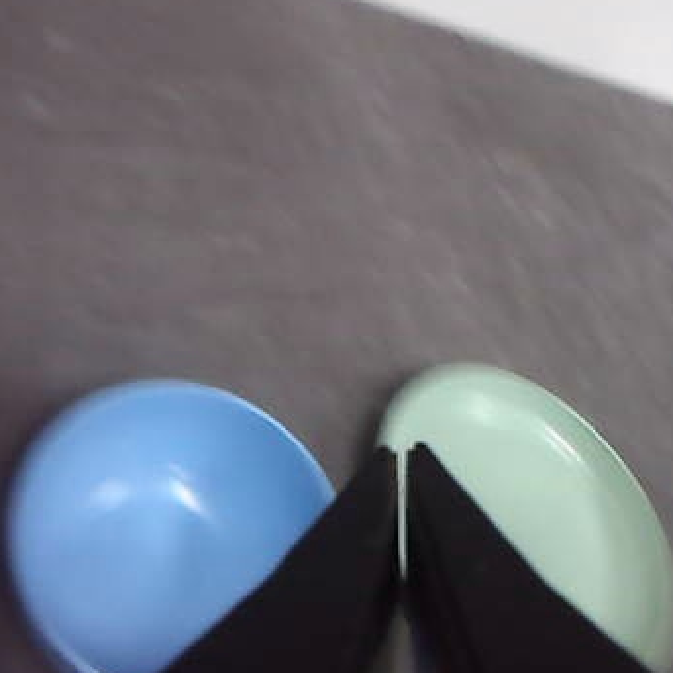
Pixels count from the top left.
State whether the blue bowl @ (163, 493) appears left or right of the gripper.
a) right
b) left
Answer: b)
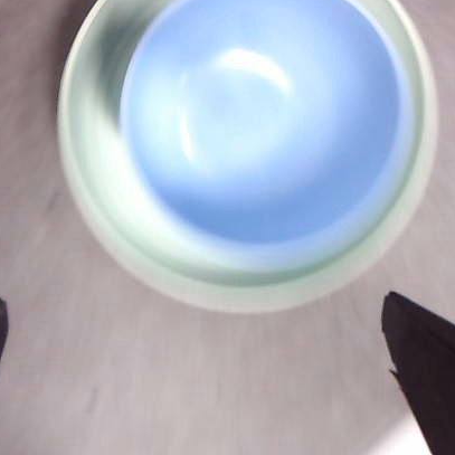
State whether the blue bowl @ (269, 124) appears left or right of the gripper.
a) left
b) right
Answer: b)
